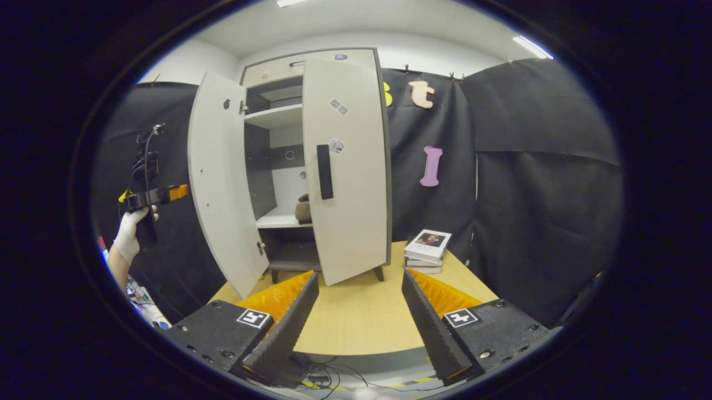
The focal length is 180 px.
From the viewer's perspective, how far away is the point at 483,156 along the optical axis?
1.010 meters

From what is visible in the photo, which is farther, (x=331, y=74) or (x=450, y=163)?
(x=450, y=163)

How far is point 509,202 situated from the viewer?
0.824 m

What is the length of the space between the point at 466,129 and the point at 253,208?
145.2 cm

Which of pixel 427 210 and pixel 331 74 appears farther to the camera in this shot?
pixel 427 210

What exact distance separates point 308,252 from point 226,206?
0.420 meters

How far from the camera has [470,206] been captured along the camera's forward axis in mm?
1180

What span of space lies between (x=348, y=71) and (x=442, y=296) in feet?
2.130

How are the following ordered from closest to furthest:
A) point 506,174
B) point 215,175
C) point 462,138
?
point 215,175
point 506,174
point 462,138

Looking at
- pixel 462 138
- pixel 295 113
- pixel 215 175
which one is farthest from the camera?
pixel 462 138

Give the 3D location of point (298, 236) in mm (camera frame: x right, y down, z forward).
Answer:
(-304, 194, 874)

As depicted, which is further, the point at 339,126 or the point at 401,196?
the point at 401,196

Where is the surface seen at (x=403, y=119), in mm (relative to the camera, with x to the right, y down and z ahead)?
(318, -661, 1073)

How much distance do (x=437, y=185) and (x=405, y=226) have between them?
405 mm

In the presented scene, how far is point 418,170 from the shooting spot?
114.7cm

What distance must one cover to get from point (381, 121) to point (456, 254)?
52.62 inches

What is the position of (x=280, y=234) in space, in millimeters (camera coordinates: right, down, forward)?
(-381, 174, 819)

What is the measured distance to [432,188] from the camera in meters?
1.171

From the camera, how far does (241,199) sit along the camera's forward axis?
50.4cm

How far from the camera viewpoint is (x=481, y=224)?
1118 mm

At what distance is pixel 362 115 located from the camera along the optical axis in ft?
1.571

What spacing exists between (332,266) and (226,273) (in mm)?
331

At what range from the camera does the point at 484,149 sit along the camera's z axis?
982 millimetres
